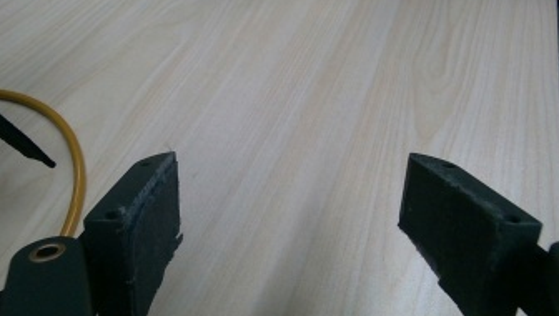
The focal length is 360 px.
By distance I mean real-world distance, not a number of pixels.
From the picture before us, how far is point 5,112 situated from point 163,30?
4.21 inches

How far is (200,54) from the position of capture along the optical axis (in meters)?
0.227

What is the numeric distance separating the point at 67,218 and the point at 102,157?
3.6 centimetres

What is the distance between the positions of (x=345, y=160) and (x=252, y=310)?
0.086 meters

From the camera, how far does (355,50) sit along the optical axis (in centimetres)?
23.6

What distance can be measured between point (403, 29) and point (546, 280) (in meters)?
0.216

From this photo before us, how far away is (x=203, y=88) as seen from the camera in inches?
8.32

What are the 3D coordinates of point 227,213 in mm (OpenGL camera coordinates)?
(-25, -26, -169)

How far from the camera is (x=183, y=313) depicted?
14.4 cm

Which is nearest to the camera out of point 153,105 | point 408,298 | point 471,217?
point 471,217

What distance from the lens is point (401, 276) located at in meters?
0.157

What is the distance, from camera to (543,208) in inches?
7.06

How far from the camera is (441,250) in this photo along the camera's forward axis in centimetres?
8.9

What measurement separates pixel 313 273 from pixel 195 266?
5.1 cm

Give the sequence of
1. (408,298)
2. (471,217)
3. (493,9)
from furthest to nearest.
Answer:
(493,9) > (408,298) > (471,217)

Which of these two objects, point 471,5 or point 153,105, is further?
point 471,5

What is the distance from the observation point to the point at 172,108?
20.2 cm

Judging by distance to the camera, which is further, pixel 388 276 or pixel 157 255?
pixel 388 276

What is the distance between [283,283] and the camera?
153 mm

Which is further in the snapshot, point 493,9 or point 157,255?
point 493,9

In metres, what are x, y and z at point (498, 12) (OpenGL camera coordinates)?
(0.157, 0.105, -0.266)

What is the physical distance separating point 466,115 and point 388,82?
0.047 meters

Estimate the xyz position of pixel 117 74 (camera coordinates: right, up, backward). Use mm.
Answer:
(-99, 51, -215)
